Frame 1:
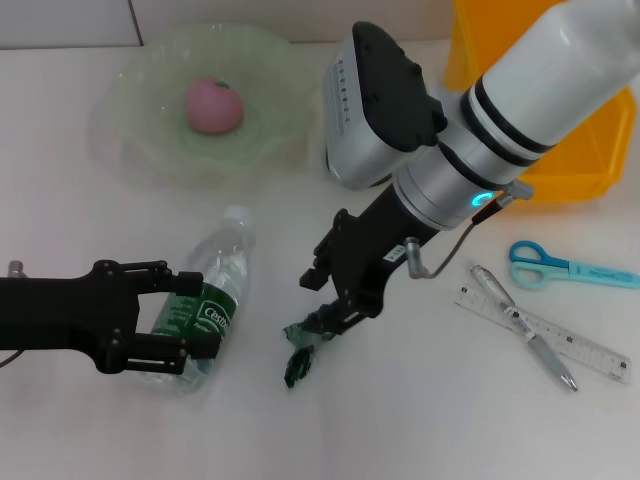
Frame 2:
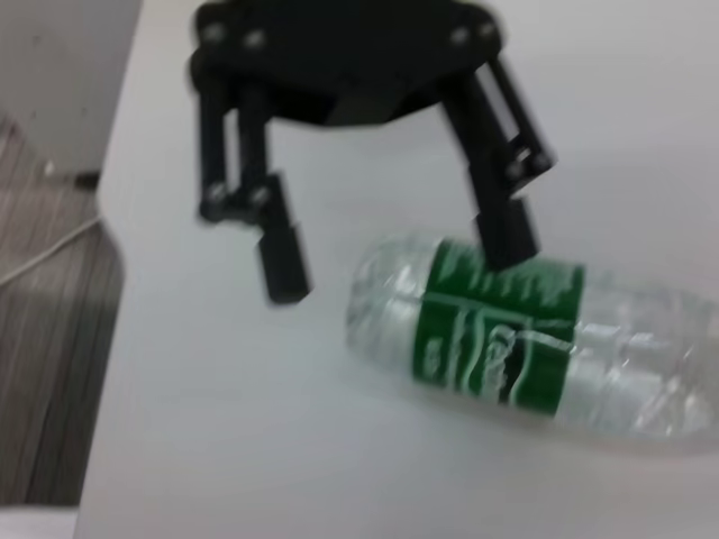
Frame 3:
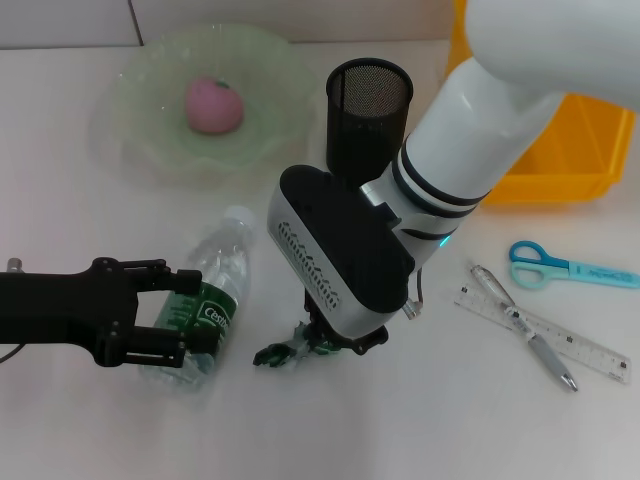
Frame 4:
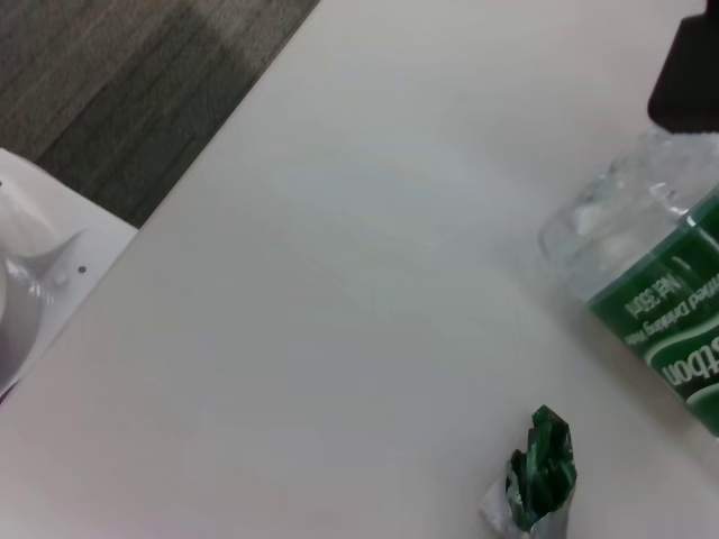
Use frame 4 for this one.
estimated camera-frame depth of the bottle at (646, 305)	19.4 centimeters.
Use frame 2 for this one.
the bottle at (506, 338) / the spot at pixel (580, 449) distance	6.4 centimeters.
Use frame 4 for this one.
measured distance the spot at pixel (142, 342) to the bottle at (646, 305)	15.0 centimeters.
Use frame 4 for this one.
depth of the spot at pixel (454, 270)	23.4 centimeters.
